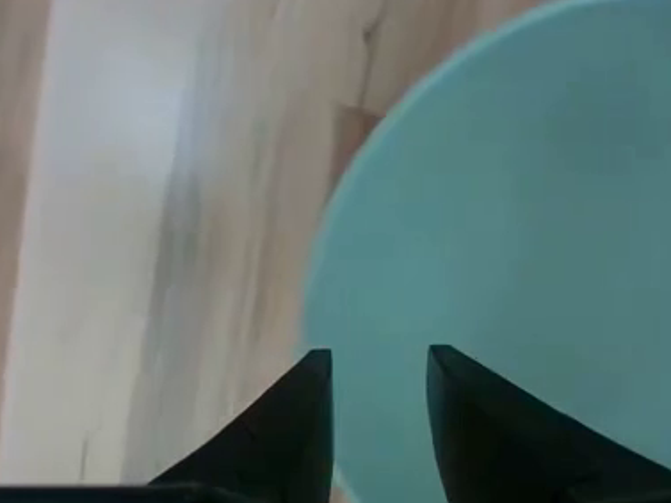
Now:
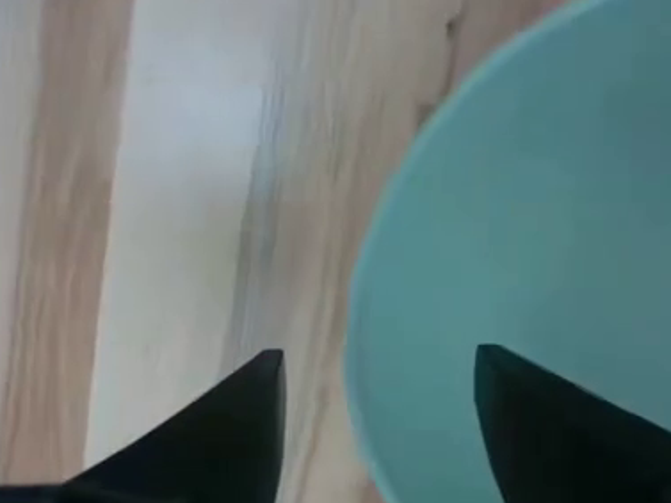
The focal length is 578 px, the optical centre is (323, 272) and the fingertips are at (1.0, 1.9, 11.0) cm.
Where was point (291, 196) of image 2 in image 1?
[209, 195]
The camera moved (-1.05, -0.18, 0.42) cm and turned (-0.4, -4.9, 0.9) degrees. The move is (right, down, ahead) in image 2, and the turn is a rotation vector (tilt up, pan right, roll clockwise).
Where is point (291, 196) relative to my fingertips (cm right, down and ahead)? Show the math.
In image 1: (209, 195)
Lens distortion: small
Without the rotation = (209, 195) rotated by (0.4, 4.9, -0.9) degrees = (258, 193)
Parallax in x = 258 - 291 = -33 px
Pixels from centre = 258 - 323 = -65 px
Depth = (focal length × move right - pixels from centre × move ahead) / parallax = (578 × (-1.05) - (-65) × 0.42) / (-33) = (-606.9 - (-27.3)) / (-33) = -579.6 / (-33) = 17.6 cm
Right of the camera = (x - centre x) × depth / focal length = (291 - 323) × 17.6 / 578 = -1.0 cm
Down from the camera = (y - centre y) × depth / focal length = (196 - 272) × 17.6 / 578 = -2.3 cm
From the fingertips = (right, down, depth) - fingertips = (-1.0, -2.3, 17.6) - (1.0, 1.9, 11.0) = (-2.0, -4.2, 6.6) cm
Would closing now pinch that exact spot? no
